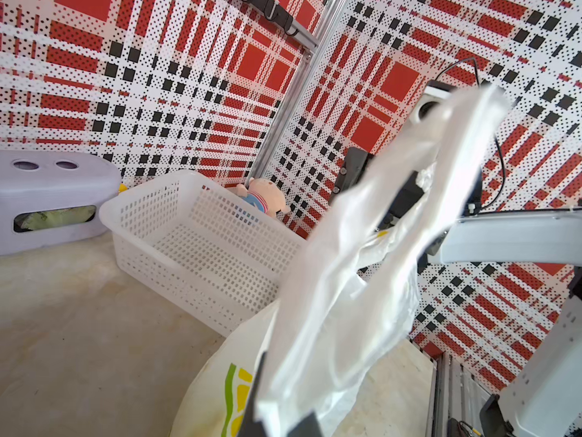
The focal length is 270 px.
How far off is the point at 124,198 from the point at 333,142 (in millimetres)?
585

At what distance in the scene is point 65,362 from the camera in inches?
12.51

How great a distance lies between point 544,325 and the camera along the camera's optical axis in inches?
25.72

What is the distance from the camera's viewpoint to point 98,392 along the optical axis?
31.3 centimetres

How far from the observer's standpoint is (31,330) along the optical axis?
1.054 ft

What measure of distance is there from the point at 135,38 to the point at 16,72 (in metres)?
0.174

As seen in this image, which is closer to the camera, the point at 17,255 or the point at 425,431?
the point at 17,255

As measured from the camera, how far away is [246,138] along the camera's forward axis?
2.723 feet

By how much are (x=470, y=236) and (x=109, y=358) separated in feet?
1.596

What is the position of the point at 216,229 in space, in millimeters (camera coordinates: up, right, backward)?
(-22, -169, -615)

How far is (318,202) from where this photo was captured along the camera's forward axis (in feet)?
2.867

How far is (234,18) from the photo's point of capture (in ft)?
1.803

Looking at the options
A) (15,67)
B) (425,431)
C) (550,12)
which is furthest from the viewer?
(550,12)

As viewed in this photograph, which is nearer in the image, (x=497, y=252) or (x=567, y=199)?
(x=497, y=252)

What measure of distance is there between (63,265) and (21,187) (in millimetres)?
124

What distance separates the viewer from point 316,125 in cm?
83.7

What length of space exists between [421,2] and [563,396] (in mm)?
756

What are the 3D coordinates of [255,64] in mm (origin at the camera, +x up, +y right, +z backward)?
(363, -89, -675)

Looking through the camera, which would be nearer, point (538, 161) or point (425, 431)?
point (425, 431)

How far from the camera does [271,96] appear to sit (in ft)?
2.596

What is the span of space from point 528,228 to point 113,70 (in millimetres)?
649

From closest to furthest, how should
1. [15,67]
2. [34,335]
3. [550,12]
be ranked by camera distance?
[34,335] → [15,67] → [550,12]

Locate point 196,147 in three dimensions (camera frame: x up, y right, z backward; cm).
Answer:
(17.5, -25.0, -70.8)
